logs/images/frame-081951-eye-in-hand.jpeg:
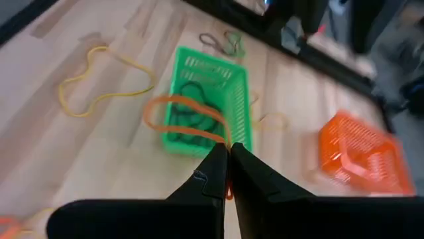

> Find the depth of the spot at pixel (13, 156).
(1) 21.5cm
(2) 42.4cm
(1) 21.5cm
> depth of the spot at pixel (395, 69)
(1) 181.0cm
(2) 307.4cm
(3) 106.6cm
(2) 307.4cm
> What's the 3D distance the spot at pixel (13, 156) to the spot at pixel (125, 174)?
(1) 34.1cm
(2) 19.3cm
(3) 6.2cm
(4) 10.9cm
(4) 10.9cm
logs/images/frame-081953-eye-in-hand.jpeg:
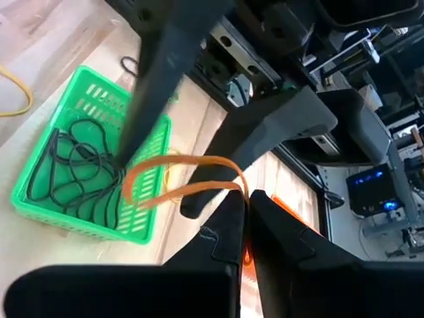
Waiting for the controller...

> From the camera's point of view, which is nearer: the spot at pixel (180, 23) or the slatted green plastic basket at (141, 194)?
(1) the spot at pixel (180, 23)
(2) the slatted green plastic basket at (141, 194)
(1) the spot at pixel (180, 23)
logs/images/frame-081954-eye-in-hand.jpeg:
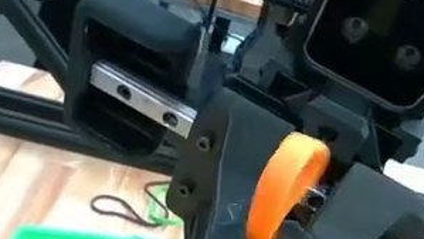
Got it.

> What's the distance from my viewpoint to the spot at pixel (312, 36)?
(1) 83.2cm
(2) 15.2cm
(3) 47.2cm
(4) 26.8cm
(2) 15.2cm
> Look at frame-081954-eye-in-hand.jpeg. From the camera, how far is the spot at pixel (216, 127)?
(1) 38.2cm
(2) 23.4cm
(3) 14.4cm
(3) 14.4cm
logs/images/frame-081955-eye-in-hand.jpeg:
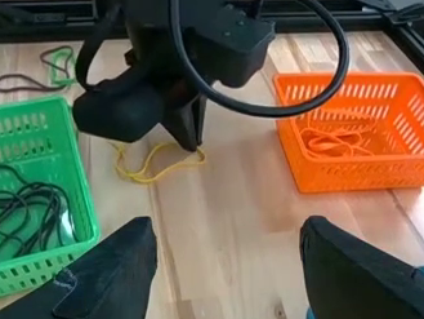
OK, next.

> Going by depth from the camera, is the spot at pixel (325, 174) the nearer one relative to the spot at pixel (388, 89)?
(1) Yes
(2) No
(1) Yes
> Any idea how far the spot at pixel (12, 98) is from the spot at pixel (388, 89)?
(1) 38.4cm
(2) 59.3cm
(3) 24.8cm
(1) 38.4cm
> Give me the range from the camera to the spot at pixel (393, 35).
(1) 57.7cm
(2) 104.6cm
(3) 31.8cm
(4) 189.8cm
(1) 57.7cm
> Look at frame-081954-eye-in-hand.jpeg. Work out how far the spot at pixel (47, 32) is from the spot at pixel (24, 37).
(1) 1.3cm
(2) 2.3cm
(2) 2.3cm
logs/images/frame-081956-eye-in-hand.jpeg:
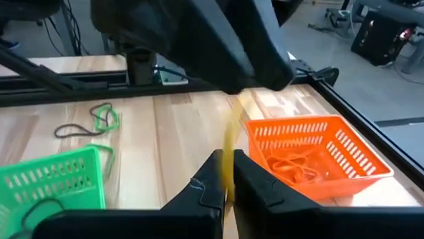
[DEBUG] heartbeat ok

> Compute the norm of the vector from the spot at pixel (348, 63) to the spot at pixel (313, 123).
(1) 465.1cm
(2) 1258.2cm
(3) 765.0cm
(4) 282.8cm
(4) 282.8cm
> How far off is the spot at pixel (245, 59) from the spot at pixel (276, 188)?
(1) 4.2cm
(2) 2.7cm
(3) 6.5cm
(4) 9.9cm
(1) 4.2cm
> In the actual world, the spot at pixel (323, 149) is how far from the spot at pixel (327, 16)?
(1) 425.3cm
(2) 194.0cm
(1) 425.3cm
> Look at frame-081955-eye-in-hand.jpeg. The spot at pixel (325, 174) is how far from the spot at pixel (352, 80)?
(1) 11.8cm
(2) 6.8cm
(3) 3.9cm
(1) 11.8cm
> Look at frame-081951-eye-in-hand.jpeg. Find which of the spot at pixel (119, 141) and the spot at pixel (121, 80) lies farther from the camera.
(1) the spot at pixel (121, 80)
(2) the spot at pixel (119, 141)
(1) the spot at pixel (121, 80)
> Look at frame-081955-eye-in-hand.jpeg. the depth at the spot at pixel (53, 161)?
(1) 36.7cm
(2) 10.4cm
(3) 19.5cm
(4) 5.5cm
(1) 36.7cm
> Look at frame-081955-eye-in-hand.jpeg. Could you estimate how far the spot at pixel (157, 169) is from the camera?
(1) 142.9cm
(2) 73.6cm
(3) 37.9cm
(3) 37.9cm
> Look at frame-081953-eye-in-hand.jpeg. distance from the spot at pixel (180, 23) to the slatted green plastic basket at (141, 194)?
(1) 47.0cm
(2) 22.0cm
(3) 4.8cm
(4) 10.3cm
(2) 22.0cm
